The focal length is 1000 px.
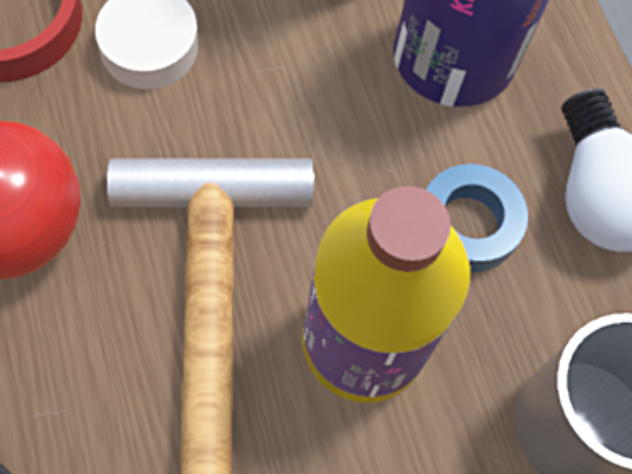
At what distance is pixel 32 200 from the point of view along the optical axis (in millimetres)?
477

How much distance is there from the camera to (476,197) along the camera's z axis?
56.3 centimetres

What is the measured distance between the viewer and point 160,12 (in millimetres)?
575

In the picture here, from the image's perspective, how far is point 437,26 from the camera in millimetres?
518
